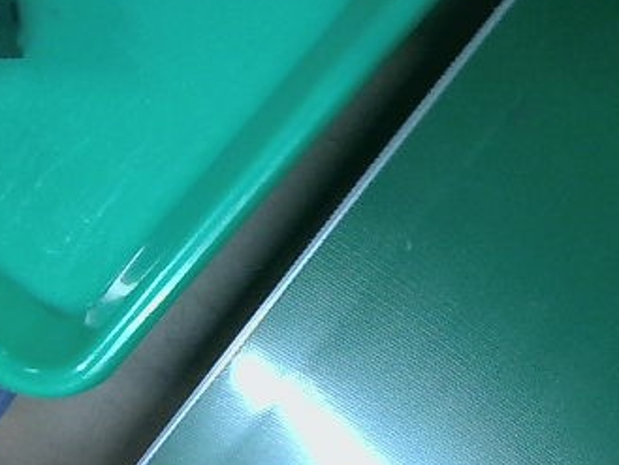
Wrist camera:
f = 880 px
<question>Find the distance between the spot at pixel (19, 339) and the camera. Answer in centimeters. Reply in plain English.</question>
<answer>The z-distance from the camera to the spot at pixel (19, 339) is 31.1 centimeters.</answer>
<question>What's the straight distance from the spot at pixel (529, 392) over to the spot at pixel (469, 381)? Answer in centimeters. Reply in plain English.</question>
<answer>The spot at pixel (529, 392) and the spot at pixel (469, 381) sit about 1.8 centimeters from each other.</answer>
<question>How far does the camera sit from the spot at pixel (333, 368)? Answer in centimeters. Reply in plain English.</question>
<answer>Relative to the camera, the spot at pixel (333, 368) sits at a depth of 25.2 centimeters.</answer>
